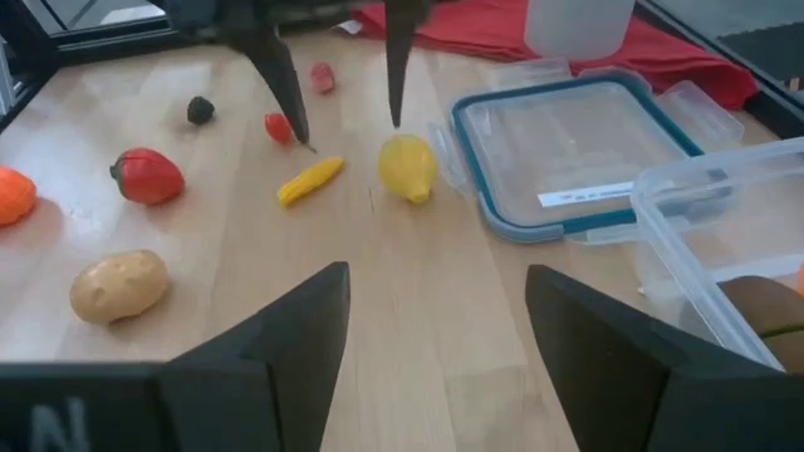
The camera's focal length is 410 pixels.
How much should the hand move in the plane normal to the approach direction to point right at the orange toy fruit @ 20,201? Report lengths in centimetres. 32.5 left, then 4.4 down
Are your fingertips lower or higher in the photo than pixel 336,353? higher
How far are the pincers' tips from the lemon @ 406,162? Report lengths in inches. 7.4
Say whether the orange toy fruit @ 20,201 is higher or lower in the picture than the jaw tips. higher
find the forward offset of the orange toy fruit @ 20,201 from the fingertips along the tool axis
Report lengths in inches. 8.8
